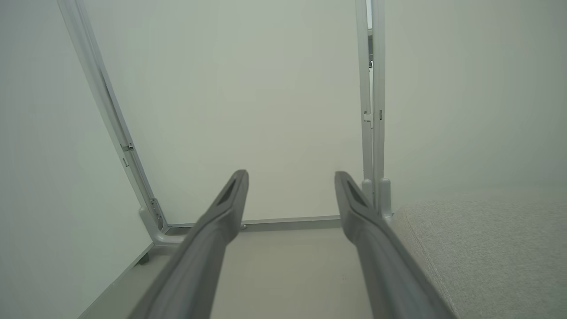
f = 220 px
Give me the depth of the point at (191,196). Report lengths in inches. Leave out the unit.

38.8

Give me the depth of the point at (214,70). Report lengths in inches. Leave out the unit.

30.8

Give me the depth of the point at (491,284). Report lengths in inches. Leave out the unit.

10.7

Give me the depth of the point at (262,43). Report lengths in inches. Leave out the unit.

28.9

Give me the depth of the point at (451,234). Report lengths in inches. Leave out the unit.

14.5

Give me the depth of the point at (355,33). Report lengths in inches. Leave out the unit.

27.1

